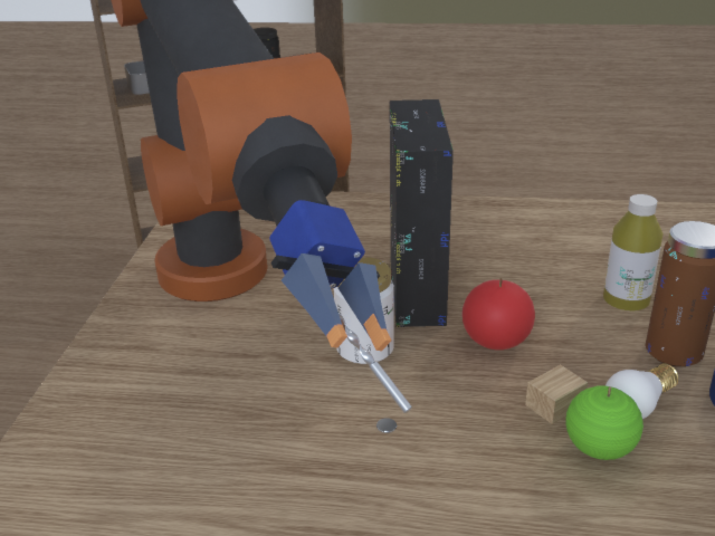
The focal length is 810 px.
Could you estimate how far the bulb seen at x=645, y=385 is from the camera? In cm, please. A rough figure will do. Number only. 78
The point at x=606, y=401 and the point at x=432, y=334: which is further from the camera? point at x=432, y=334
Estimate the camera's range to the box seen at x=420, y=211. In cm, please. A rough figure will do. Number only. 88
